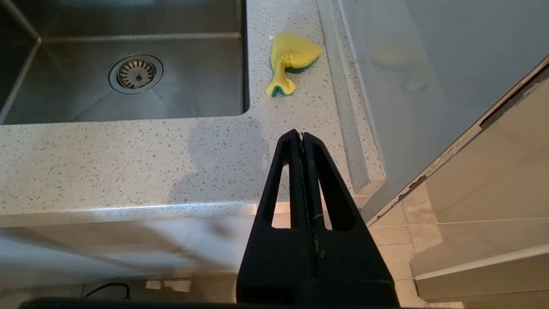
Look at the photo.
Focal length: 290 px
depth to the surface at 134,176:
29.6 centimetres
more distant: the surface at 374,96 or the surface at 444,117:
The surface at 374,96
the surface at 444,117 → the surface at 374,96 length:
10.3 centimetres
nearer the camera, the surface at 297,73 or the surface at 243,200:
The surface at 243,200
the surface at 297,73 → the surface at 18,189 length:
32.3 centimetres
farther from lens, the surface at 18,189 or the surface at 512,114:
The surface at 18,189
